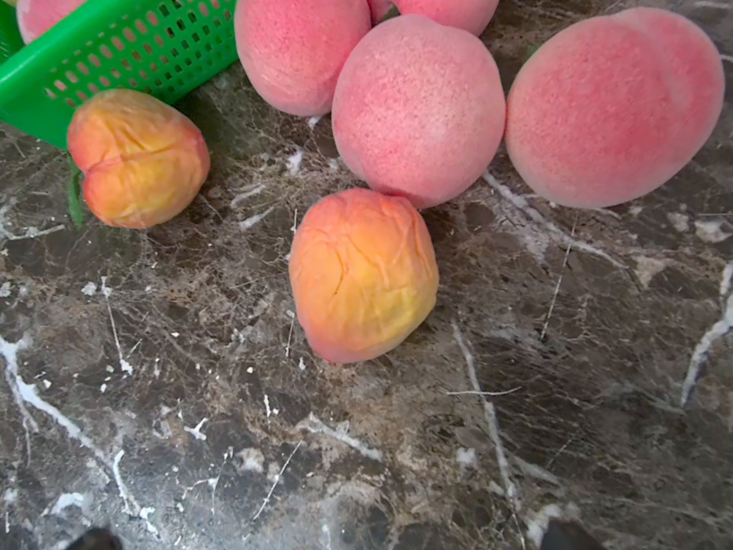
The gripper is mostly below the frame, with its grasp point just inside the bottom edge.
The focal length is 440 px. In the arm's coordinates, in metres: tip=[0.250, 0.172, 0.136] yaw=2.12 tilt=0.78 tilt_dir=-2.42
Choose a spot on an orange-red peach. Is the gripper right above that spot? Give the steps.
Orange-red peach: pixel (362, 252)
Where the gripper would land: (377, 489)
Offset right in the image ≈ 0.002 m
Offset up in the image ≈ 0.087 m
Image right, in the arm's axes = (cos(yaw), sin(yaw)) = (cos(2.12), sin(2.12)) = (-0.522, 0.853)
Image up, in the arm's axes = (-sin(yaw), cos(yaw)) = (-0.853, -0.522)
Move = offset right × image right + offset up × image up = 0.002 × (-0.522, 0.853) + 0.087 × (-0.853, -0.522) = (-0.075, -0.044) m
New position = tip + move = (0.250, 0.172) + (-0.075, -0.044) = (0.175, 0.128) m
Distance to move = √((-0.075)² + (-0.044)²) = 0.087 m
Lined up (within 0.02 m)? 0.087 ≥ 0.02, so no
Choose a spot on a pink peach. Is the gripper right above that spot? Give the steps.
Pink peach: pixel (616, 96)
Where the gripper would land: (377, 489)
Offset right in the image ≈ 0.101 m
Offset up in the image ≈ 0.139 m
Image right, in the arm's axes = (cos(yaw), sin(yaw)) = (cos(2.12), sin(2.12)) = (-0.522, 0.853)
Image up, in the arm's axes = (-sin(yaw), cos(yaw)) = (-0.853, -0.522)
Move = offset right × image right + offset up × image up = 0.101 × (-0.522, 0.853) + 0.139 × (-0.853, -0.522) = (-0.171, 0.014) m
New position = tip + move = (0.250, 0.172) + (-0.171, 0.014) = (0.079, 0.186) m
Distance to move = √((-0.171)² + 0.014²) = 0.172 m
Lined up (within 0.02 m)? 0.172 ≥ 0.02, so no
